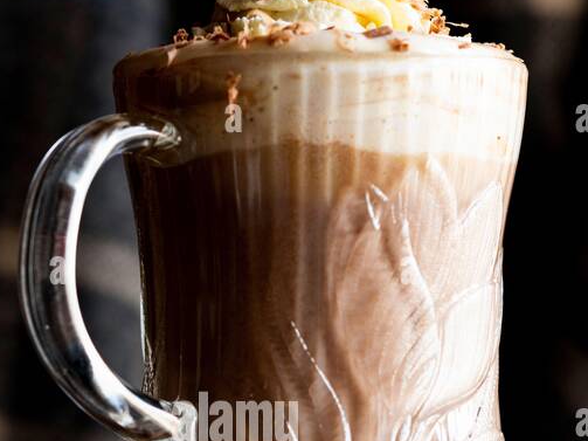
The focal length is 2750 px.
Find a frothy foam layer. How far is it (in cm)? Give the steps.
Location: (333, 94)
Edge pixels: (116, 90), (521, 100)
Size in the image = √((521 - 116)² + (100 - 90)²) = 405 px
Actual size ≈ 7.9 cm
Depth = focal length × actual size / size in the image = 2750 × 7.9 / 405 = 53.6 cm
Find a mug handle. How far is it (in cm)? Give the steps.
Location: (62, 291)
Edge pixels: (62, 139), (124, 438)
Size in the image = √((124 - 62)² + (438 - 139)²) = 305 px
Actual size ≈ 6.0 cm
Depth = focal length × actual size / size in the image = 2750 × 6.0 / 305 = 54.1 cm
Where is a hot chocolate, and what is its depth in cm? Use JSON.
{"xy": [316, 275], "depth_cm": 54.2}
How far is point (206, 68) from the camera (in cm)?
53.6
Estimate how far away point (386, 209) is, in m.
0.540
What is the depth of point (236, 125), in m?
0.536
